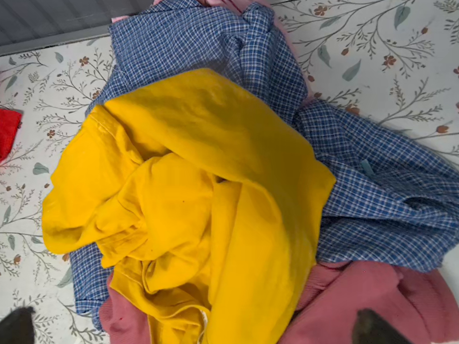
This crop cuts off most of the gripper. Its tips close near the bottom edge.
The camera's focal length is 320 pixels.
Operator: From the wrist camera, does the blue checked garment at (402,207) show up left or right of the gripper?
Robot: right
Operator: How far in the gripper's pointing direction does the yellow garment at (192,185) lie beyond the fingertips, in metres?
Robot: 0.150 metres
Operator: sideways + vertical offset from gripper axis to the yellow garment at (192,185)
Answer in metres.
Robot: right by 0.002 metres and down by 0.053 metres
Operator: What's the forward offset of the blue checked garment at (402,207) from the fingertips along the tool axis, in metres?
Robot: 0.146 metres
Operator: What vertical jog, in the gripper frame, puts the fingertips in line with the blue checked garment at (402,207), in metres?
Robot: down by 0.072 metres
